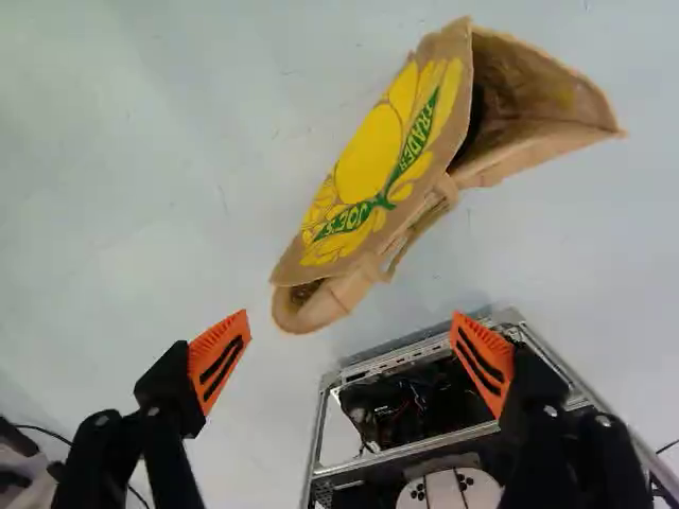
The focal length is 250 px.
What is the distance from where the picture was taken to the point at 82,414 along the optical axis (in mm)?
935

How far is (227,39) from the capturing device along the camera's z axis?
1.588 ft

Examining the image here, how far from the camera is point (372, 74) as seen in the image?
499 millimetres

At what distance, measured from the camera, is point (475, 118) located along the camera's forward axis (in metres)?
0.474

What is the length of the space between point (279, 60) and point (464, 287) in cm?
66.8

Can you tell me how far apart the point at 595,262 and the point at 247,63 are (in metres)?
0.927

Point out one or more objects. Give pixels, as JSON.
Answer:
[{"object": "handle", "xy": [416, 232]}]

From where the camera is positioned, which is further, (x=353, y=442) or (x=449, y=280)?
(x=353, y=442)

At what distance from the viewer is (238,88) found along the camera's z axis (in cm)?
51.6

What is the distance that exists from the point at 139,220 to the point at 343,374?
26.51 inches

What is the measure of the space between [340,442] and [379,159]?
3.071 ft

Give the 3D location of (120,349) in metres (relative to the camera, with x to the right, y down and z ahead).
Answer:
(-0.737, 0.271, 0.800)

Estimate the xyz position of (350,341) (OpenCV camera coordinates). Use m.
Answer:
(0.001, 0.231, 0.759)

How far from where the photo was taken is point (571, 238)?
0.614 meters

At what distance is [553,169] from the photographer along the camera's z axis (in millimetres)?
557

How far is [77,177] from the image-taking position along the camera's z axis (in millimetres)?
597

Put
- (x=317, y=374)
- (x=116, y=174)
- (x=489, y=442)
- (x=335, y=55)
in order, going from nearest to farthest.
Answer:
1. (x=489, y=442)
2. (x=335, y=55)
3. (x=116, y=174)
4. (x=317, y=374)

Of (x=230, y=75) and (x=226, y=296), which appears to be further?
(x=226, y=296)
